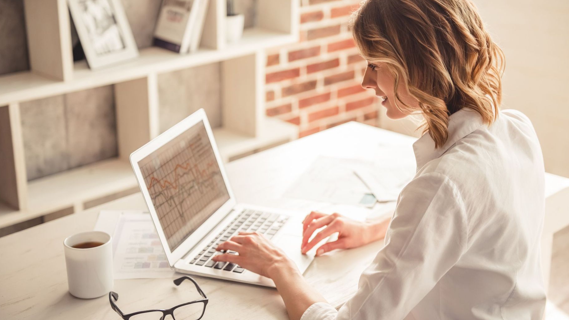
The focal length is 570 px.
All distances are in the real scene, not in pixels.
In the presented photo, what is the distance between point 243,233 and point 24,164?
42.9 inches

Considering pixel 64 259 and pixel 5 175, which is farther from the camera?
pixel 5 175

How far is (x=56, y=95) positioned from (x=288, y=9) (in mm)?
1097

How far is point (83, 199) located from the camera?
219 centimetres

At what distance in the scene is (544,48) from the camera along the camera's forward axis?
2.89 metres

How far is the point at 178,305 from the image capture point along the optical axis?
1.12 meters

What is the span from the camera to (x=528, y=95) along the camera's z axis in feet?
9.94

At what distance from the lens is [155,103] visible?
233cm

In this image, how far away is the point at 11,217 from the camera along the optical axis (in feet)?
6.65

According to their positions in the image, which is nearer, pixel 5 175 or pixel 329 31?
pixel 5 175

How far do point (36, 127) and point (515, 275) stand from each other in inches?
74.9

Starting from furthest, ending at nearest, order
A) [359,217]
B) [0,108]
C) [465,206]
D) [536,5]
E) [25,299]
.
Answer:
[536,5] > [0,108] > [359,217] > [25,299] > [465,206]

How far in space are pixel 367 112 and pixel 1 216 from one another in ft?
7.58

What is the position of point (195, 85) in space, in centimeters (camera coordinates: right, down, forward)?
(-43, -36, 275)

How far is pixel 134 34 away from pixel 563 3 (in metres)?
2.02

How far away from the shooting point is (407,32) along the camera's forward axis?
3.26 ft

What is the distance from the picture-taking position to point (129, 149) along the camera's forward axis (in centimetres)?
250

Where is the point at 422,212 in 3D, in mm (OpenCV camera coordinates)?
(229, 87, 953)

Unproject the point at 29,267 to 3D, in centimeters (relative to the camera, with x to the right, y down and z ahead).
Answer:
(-57, 24, 127)

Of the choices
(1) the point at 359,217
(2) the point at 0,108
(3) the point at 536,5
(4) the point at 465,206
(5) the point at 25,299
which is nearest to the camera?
(4) the point at 465,206

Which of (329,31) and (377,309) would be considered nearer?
(377,309)

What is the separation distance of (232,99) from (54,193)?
3.19ft

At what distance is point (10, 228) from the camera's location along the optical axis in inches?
91.2
